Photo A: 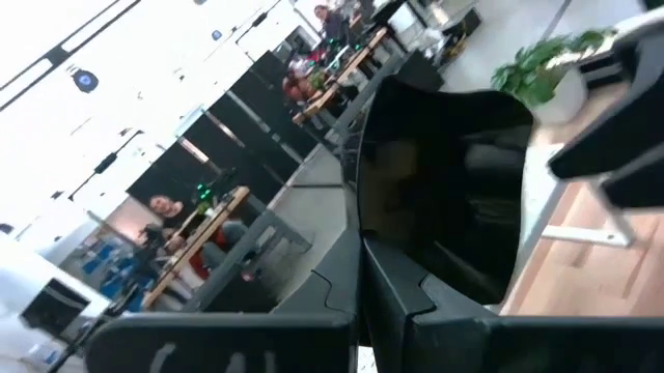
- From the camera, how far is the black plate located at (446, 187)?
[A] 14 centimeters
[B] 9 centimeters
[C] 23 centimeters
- A
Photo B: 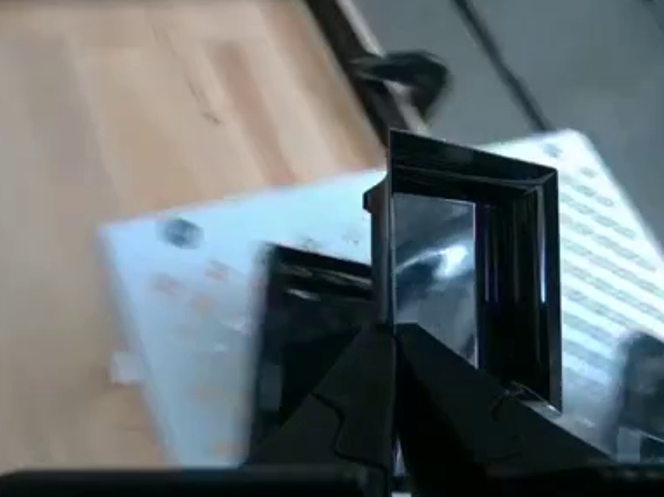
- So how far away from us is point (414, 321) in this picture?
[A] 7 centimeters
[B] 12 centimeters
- B
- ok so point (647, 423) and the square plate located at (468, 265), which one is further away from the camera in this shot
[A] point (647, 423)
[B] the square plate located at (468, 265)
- A
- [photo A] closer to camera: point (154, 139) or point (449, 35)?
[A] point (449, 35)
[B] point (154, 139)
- B
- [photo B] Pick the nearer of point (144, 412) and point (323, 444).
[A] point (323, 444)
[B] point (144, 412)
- A
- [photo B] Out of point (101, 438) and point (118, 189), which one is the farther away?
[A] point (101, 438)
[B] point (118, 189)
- B
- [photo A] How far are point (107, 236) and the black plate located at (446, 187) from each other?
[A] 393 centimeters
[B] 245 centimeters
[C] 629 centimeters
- A
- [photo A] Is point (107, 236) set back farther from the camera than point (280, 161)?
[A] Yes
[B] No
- B
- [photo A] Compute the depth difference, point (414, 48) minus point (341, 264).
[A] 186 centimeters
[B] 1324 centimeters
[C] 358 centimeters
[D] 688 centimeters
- C
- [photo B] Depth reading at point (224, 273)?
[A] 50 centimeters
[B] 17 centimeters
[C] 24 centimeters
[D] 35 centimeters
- B
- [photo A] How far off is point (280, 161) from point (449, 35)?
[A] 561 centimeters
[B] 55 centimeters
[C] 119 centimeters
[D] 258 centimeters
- D
